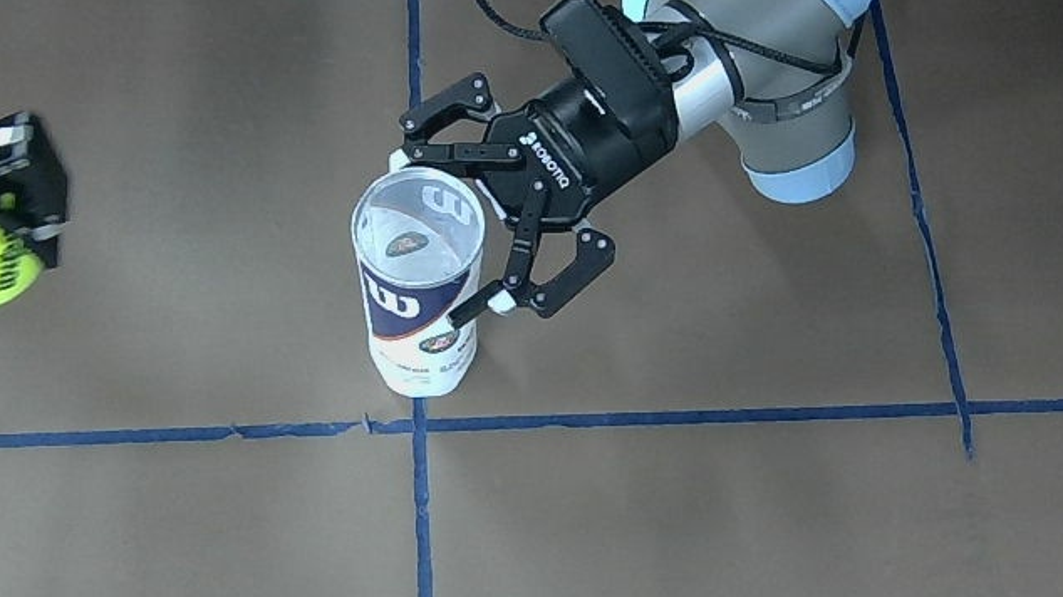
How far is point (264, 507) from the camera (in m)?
0.81
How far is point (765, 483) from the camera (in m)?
0.83
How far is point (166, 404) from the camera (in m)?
0.84
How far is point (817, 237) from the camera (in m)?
0.91
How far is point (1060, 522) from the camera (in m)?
0.83
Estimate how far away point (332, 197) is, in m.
0.91
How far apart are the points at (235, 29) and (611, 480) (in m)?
0.48
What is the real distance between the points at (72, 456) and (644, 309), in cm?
42.8
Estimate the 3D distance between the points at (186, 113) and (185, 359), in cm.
21.2
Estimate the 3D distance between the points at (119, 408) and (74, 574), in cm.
11.9
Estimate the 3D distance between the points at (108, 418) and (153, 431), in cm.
3.5
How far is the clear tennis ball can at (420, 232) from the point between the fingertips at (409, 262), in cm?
6.0
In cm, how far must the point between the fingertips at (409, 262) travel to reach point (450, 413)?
18.3
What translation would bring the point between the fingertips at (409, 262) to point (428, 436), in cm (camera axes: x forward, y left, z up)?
14.1, -0.2, -12.2
